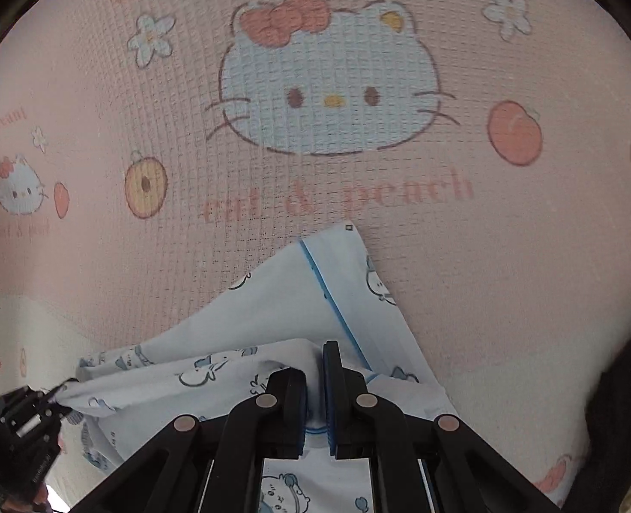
depth reading for the surface at <379, 248> ... 14.2cm
depth reading for the surface at <509, 191> ... 13.8cm
depth reading for the surface at <195, 110> ... 15.5cm
depth reading for the surface at <482, 101> ... 15.3cm
depth reading for the surface at <110, 329> ... 16.0cm
